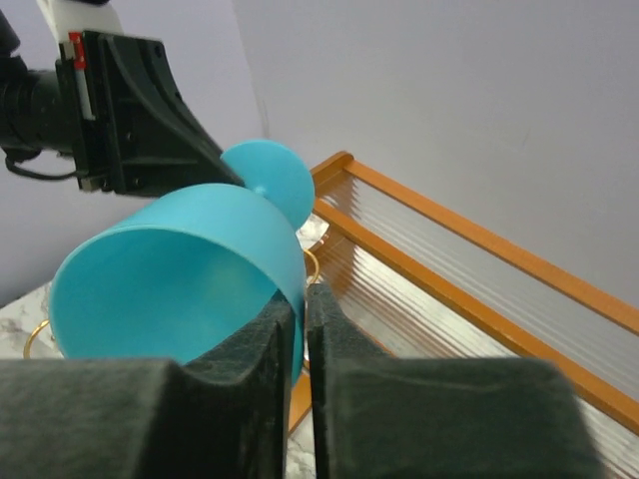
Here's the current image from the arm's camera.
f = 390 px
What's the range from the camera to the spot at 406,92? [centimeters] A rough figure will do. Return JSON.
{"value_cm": 60}
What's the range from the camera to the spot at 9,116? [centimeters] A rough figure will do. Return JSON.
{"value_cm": 26}
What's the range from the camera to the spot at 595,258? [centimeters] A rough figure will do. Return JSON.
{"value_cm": 50}
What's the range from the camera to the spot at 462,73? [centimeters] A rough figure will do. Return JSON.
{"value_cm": 51}
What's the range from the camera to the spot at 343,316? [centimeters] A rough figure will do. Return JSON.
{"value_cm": 11}
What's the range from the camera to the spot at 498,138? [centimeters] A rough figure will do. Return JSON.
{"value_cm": 52}
